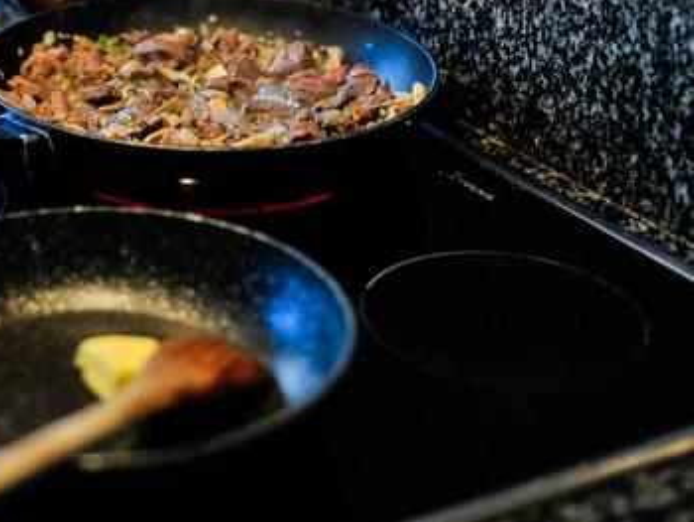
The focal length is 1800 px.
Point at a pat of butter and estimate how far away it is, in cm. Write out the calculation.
Pixel: (114, 362)
Edges: (82, 374), (157, 342)
Apparent size = sqrt((157 - 82)^2 + (374 - 342)^2) = 82 px
Real size: about 3.7 cm
Depth = focal length * real size / apparent size = 1800 * 3.7 / 82 = 81.2 cm
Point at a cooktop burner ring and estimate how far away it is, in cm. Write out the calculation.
Pixel: (504, 320)
Edges: (361, 302), (651, 338)
Apparent size = sqrt((651 - 361)^2 + (338 - 302)^2) = 292 px
Real size: about 14.8 cm
Depth = focal length * real size / apparent size = 1800 * 14.8 / 292 = 91.2 cm
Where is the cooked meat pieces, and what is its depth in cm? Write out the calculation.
Pixel: (201, 88)
Edges: (10, 80), (423, 96)
Apparent size = sqrt((423 - 10)^2 + (96 - 80)^2) = 413 px
Real size: about 25.6 cm
Depth = focal length * real size / apparent size = 1800 * 25.6 / 413 = 111.6 cm
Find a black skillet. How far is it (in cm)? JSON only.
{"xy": [64, 288], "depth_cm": 88.7}
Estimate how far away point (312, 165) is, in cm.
96.7
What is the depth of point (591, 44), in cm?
103.1
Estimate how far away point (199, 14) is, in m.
1.241
